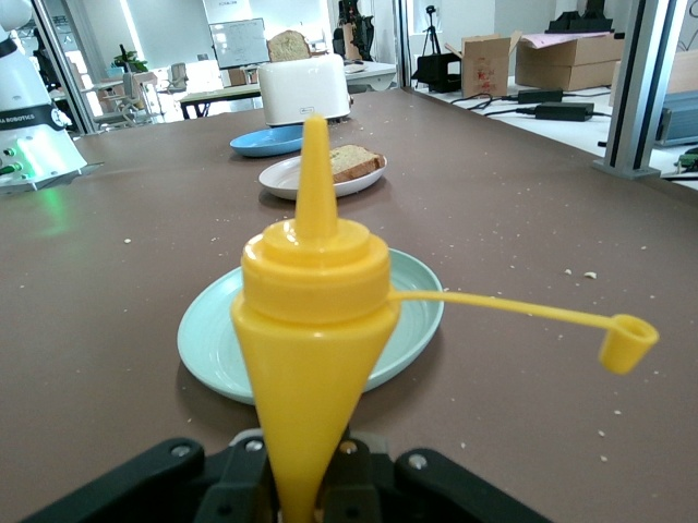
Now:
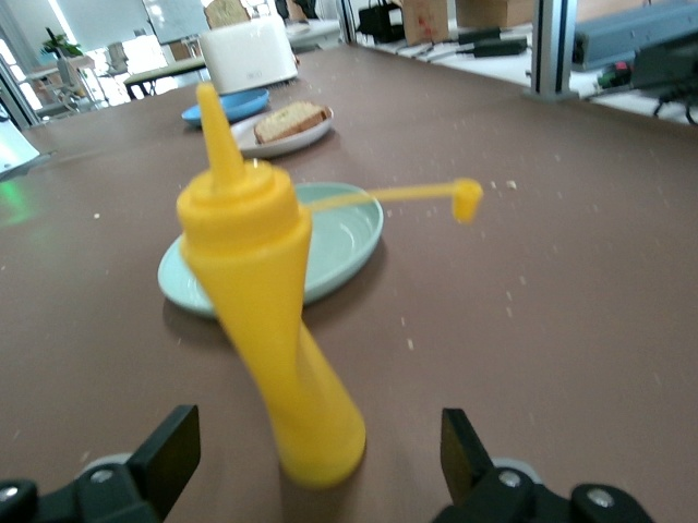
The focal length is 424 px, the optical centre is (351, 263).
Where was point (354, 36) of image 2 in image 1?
[410, 82]
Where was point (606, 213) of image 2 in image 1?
out of view
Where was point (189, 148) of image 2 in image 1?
[231, 178]
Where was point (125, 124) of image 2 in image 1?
[175, 143]
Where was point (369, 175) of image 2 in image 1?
[422, 238]
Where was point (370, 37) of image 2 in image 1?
[425, 85]
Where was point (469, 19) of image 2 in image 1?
[529, 78]
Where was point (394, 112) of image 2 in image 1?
[450, 167]
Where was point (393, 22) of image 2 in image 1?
[450, 72]
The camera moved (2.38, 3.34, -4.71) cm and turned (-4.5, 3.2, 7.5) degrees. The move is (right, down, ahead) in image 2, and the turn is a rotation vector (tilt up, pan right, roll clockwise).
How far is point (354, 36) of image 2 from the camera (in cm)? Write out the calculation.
In image 1: (410, 82)
Lens distortion: small
With the camera's turn undone = (410, 82) rotated by (4.5, -3.2, -7.5) degrees = (361, 37)
Shift in x = 361 - 354 = 7 px, too small to triangulate
Estimated depth ≈ 156.8 cm
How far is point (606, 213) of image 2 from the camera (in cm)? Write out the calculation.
In image 1: out of view, so can't triangulate
Estimated depth ≈ 34.3 cm
